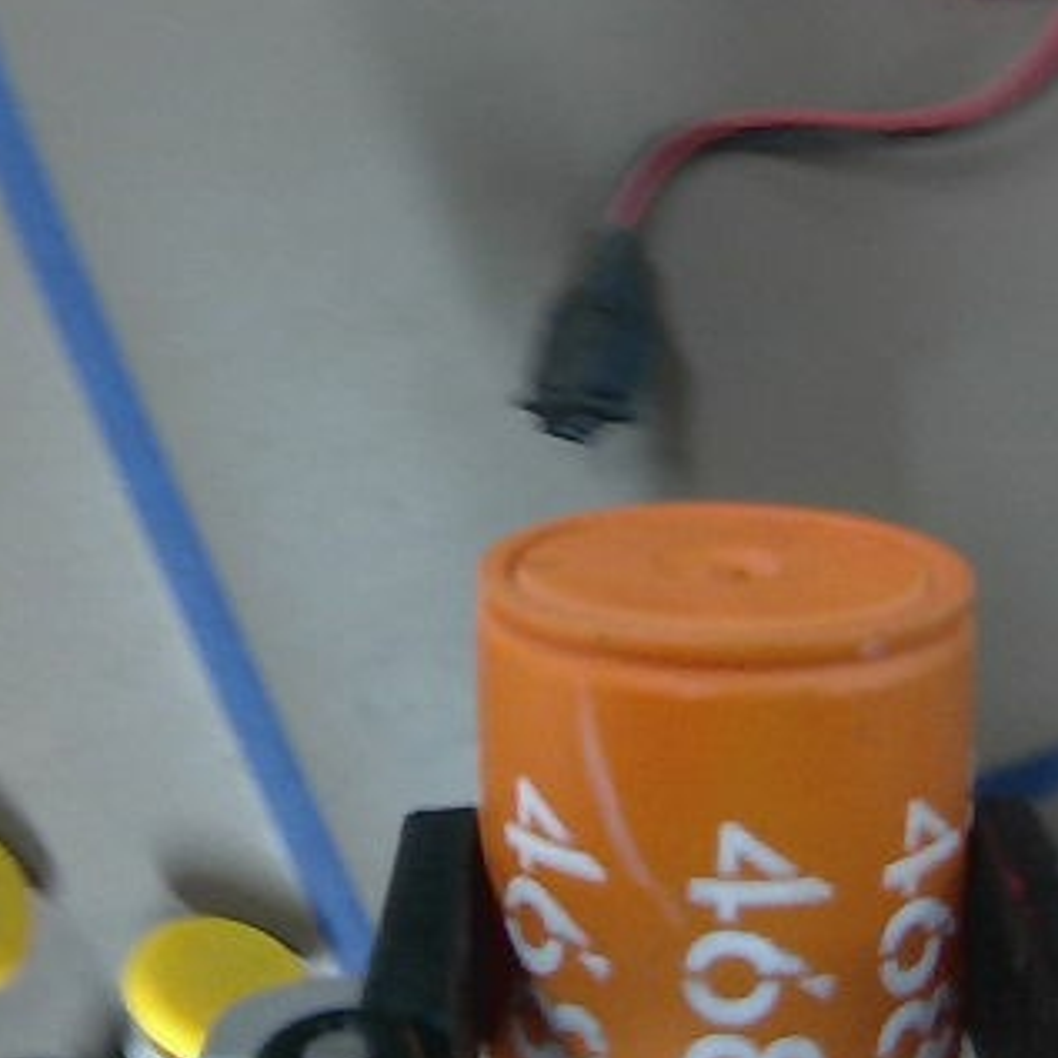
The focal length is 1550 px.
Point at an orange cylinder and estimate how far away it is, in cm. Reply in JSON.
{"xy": [722, 682], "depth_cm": 12.1}
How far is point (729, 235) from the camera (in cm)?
27.8
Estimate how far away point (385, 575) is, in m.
0.29
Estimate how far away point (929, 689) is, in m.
0.13
